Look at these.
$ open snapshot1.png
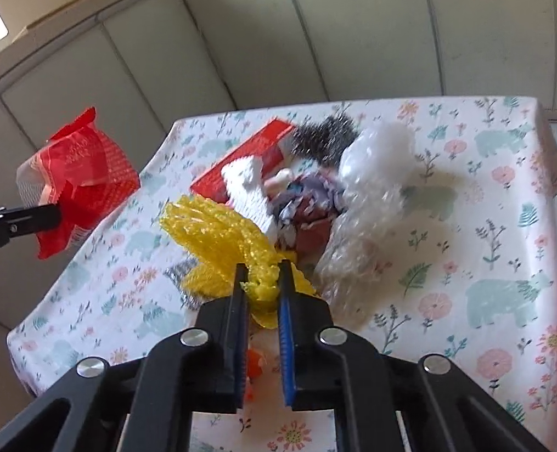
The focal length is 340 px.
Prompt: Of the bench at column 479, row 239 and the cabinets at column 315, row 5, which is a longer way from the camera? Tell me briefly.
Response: The cabinets is more distant.

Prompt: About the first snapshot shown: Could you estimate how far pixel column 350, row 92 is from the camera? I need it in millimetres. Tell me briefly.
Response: Somewhere near 1058 mm.

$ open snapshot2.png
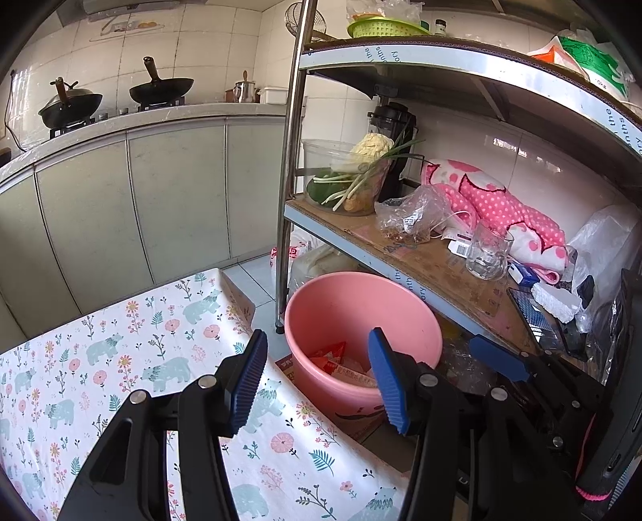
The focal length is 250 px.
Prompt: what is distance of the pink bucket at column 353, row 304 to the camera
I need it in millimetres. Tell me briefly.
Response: Close to 444 mm.

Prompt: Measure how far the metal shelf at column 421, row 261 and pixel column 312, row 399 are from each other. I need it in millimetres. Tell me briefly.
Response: Best guess: 301 mm.

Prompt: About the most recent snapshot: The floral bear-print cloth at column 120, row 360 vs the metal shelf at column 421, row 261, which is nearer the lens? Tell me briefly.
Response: The floral bear-print cloth, by the look of it.

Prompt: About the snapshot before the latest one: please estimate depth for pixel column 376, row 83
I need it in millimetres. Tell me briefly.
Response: It's about 996 mm away.

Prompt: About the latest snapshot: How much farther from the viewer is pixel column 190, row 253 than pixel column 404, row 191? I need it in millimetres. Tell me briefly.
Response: About 265 mm further away.

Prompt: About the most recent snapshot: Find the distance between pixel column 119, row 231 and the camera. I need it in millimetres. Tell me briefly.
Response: Its depth is about 706 mm.

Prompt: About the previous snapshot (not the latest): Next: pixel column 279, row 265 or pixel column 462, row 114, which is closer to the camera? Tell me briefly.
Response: Pixel column 279, row 265 is closer to the camera.

